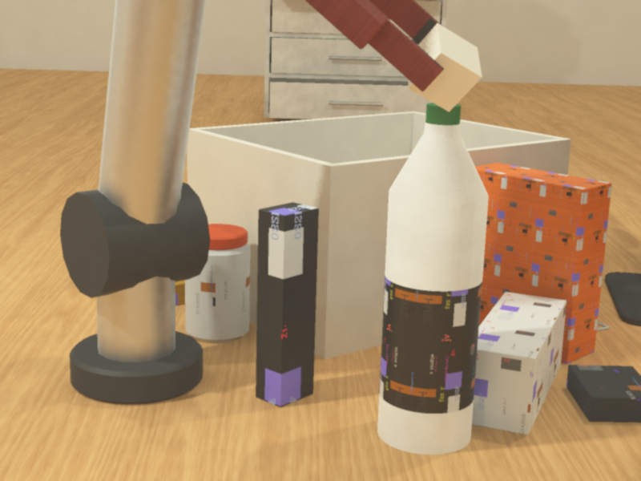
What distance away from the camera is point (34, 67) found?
426.4 centimetres

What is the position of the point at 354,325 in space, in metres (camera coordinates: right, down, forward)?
(0.039, 0.097, 1.151)

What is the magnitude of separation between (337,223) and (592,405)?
326 millimetres

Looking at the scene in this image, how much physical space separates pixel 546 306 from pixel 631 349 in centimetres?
17.1

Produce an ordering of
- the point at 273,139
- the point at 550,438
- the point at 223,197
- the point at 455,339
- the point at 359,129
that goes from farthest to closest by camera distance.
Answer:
1. the point at 359,129
2. the point at 273,139
3. the point at 223,197
4. the point at 550,438
5. the point at 455,339

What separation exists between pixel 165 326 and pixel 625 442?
18.20 inches

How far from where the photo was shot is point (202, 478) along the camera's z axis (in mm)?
858

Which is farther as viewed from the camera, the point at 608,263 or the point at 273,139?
the point at 608,263

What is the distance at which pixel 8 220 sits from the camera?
1.714 metres

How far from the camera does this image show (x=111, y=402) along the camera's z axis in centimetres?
99.8

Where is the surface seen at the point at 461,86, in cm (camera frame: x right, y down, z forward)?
(9.2, -10.0, 65.4)

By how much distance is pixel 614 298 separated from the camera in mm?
1356

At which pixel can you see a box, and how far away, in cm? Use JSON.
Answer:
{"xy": [606, 392], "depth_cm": 99.8}

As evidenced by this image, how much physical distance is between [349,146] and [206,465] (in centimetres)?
68.9

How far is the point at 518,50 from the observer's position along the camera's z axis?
4.291 m

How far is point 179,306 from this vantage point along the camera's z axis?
1.298m

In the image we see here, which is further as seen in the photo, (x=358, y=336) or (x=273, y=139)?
(x=273, y=139)

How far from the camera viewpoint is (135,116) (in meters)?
0.928
